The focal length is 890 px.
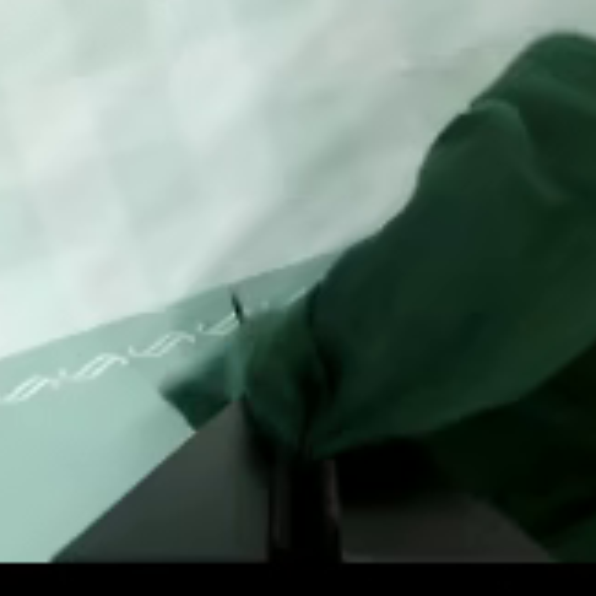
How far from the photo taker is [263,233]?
0.441m

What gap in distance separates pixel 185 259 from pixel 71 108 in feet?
0.299

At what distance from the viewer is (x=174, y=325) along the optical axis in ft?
1.442

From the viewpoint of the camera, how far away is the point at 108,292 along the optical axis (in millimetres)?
435

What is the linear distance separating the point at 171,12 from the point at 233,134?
6.6cm

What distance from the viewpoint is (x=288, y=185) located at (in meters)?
0.441

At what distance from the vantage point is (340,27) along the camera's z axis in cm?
43.8

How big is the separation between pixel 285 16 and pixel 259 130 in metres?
0.058

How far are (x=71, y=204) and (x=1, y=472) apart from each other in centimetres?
13.7

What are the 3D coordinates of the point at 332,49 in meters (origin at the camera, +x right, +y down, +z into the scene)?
(0.017, -0.124, 0.438)

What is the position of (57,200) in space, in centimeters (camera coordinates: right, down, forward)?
(-11.7, -4.7, 42.9)

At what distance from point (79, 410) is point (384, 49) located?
235mm

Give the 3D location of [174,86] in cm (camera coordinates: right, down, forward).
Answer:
(-6.0, -10.4, 43.1)

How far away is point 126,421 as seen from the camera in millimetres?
441

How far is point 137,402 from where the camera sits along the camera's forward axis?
44.1 cm

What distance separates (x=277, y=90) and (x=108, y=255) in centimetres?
11.7

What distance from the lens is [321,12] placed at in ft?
1.433

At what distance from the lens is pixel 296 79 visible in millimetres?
437
